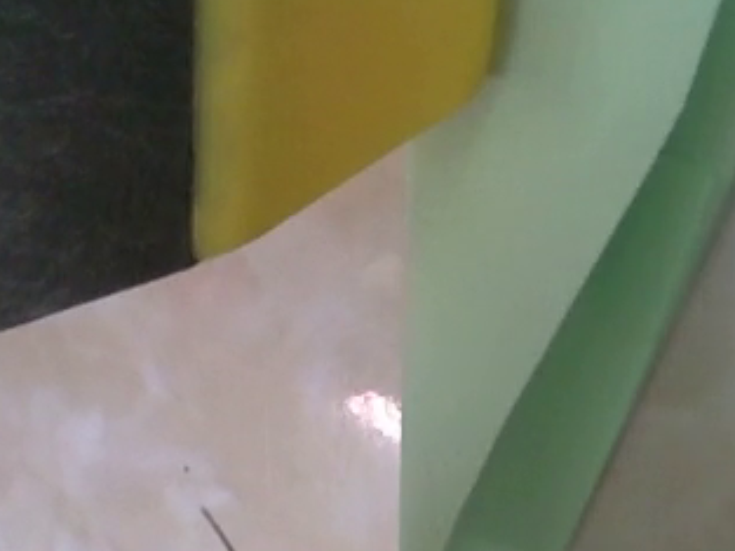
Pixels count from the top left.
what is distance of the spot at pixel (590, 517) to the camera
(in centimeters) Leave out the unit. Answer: 10.8
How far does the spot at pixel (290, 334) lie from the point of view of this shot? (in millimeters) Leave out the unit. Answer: 130
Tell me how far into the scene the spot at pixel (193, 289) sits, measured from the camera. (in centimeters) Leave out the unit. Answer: 14.0
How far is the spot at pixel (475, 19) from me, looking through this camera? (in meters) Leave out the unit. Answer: 0.095
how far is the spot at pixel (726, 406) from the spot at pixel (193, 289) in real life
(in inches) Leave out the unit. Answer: 3.0
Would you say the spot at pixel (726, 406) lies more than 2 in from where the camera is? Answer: yes
